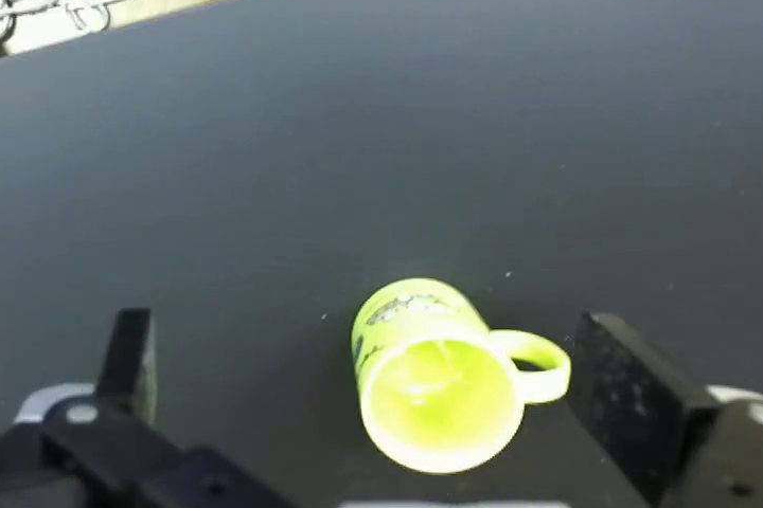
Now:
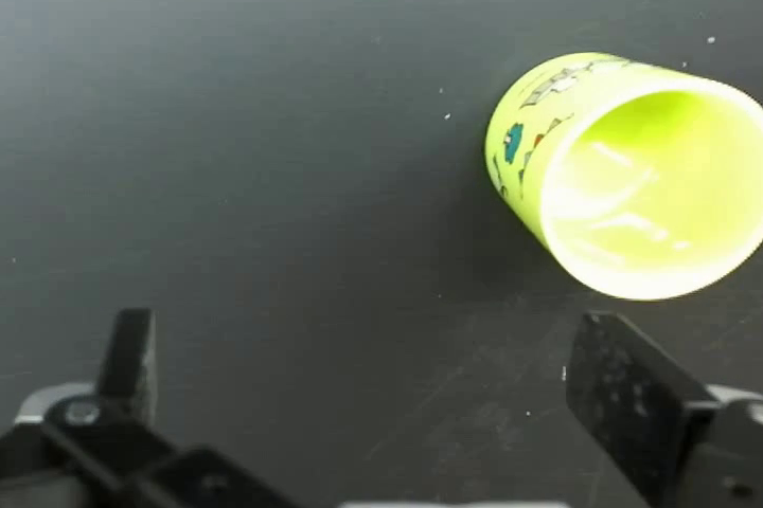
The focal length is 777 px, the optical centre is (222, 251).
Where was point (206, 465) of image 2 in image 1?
on the gripper
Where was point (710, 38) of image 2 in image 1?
[508, 273]
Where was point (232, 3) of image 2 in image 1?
[170, 230]
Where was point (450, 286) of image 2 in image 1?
[330, 435]
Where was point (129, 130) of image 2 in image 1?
[94, 312]
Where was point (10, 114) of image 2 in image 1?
[7, 296]
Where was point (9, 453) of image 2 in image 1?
on the gripper
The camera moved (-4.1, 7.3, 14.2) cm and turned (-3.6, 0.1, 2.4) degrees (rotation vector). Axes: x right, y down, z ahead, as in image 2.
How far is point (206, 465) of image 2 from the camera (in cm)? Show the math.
Match in image 1: it moves with the camera, so can't triangulate
Depth by eye ≈ 9.6 cm
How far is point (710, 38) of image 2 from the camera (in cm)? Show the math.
Match in image 1: (508, 273)
Lens distortion: small
With the camera's turn undone = (508, 273) rotated by (3.6, -0.1, -2.4) degrees = (506, 212)
Shift in x = 506 - 710 = -204 px
Pixels from centre = 506 - 222 = 284 px
Depth = (focal length × move right - pixels from centre × move ahead) / shift = (777 × (-4.1) - 284 × 14.2) / (-204) = (-3185.7 - 4032.8) / (-204) = -7218.5 / (-204) = 35.4 cm
